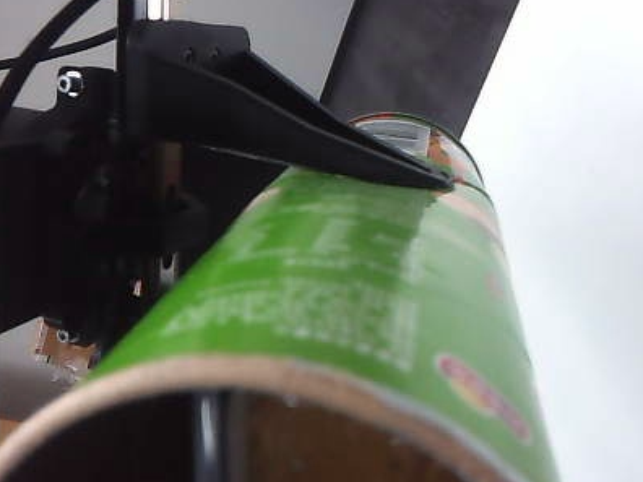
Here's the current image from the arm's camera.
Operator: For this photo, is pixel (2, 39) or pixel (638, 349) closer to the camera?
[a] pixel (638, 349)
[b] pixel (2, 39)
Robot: [a]
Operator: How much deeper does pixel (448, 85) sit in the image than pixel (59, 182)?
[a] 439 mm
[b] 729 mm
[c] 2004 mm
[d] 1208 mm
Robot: [c]
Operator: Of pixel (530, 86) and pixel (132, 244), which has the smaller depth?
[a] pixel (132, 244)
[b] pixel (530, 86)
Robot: [a]
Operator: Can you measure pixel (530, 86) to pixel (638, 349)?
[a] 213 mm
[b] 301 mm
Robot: [a]
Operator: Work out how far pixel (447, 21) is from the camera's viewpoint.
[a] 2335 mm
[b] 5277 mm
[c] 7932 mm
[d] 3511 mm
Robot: [a]
